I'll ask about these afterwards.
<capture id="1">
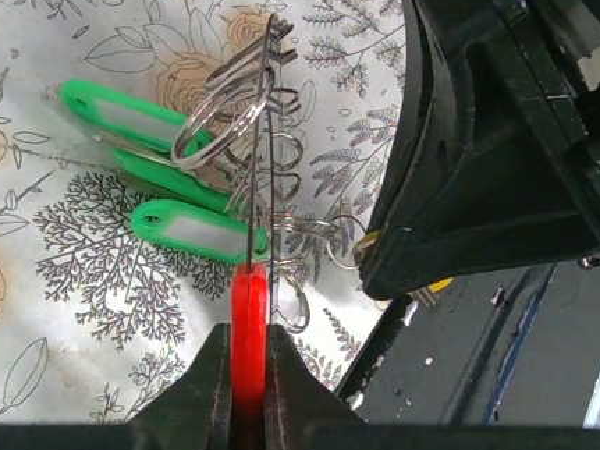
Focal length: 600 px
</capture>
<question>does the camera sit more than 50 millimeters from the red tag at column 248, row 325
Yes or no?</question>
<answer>Yes.</answer>
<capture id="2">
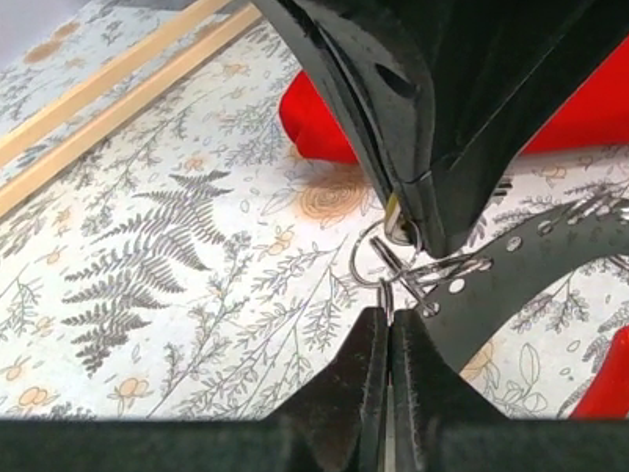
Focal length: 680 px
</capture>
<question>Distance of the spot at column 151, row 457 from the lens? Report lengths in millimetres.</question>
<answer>35 millimeters.</answer>
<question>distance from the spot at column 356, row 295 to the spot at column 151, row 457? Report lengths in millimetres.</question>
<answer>310 millimeters.</answer>
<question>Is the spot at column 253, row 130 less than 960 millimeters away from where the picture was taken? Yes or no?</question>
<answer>Yes.</answer>
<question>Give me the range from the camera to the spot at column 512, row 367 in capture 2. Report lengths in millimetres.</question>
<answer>283 millimeters.</answer>
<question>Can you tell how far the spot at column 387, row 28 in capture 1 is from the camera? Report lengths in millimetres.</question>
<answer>294 millimeters.</answer>
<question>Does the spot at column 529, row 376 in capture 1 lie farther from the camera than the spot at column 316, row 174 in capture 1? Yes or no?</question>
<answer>Yes.</answer>
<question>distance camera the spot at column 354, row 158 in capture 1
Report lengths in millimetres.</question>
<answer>258 millimeters.</answer>
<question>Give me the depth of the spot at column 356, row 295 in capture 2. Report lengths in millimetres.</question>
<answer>343 millimeters.</answer>
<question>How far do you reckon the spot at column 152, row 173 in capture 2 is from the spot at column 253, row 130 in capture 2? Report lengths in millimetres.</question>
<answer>75 millimeters.</answer>
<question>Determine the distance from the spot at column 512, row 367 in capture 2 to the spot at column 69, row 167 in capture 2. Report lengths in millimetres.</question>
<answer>382 millimeters.</answer>
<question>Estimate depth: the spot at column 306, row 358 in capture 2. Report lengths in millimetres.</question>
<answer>327 millimeters.</answer>
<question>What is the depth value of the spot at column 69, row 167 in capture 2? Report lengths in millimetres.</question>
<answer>533 millimeters.</answer>
